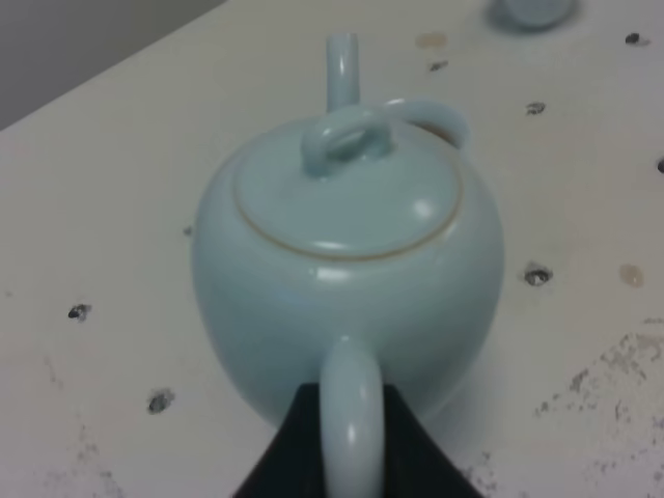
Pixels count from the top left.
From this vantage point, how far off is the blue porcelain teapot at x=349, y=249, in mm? approx. 123 mm
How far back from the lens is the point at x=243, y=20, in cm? approx. 46.4 cm
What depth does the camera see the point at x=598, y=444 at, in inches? approx. 8.5 in
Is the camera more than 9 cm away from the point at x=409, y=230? yes
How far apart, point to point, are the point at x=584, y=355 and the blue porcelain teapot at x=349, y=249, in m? approx. 0.151 m
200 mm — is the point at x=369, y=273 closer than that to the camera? yes
